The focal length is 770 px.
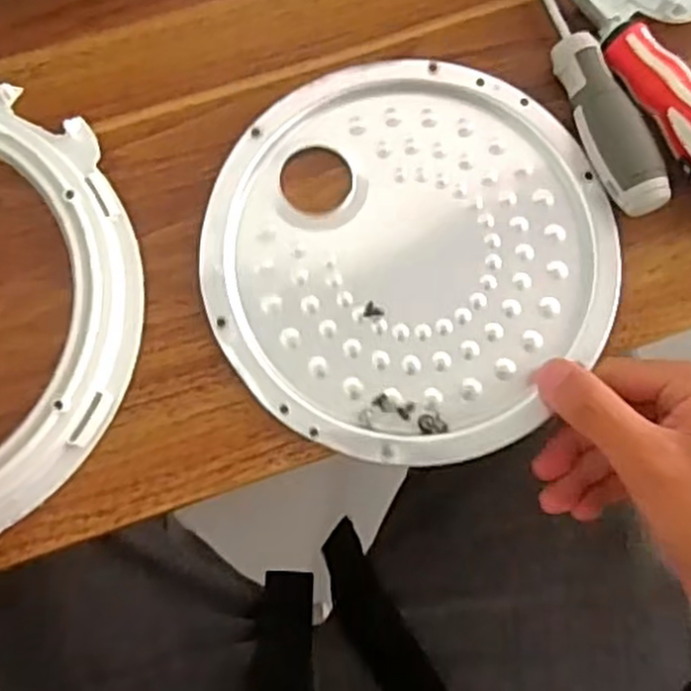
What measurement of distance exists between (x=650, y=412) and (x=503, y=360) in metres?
0.07

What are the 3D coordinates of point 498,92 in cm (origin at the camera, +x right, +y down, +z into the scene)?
(7.2, -12.0, 34.7)

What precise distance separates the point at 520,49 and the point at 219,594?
39.3 centimetres

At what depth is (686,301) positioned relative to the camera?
33.9cm

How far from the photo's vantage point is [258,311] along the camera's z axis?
1.110 ft

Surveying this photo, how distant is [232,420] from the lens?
1.096 ft

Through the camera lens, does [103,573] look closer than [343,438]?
No

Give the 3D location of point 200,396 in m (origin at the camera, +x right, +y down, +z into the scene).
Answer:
(-0.061, 0.020, 0.336)

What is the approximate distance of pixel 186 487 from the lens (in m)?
0.33

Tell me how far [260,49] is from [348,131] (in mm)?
61

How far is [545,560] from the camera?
48.1 centimetres

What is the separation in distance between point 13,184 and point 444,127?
0.652 feet

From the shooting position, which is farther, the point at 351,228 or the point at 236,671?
the point at 236,671

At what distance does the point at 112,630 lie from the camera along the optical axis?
493 mm

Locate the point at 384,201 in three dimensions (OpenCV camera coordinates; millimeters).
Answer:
(18, -67, 347)

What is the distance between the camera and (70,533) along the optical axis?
12.91 inches

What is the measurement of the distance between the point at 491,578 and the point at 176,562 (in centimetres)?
20.8

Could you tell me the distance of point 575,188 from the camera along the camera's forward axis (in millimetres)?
342

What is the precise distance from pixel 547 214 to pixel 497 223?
0.02m

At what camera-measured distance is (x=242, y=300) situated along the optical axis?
338mm
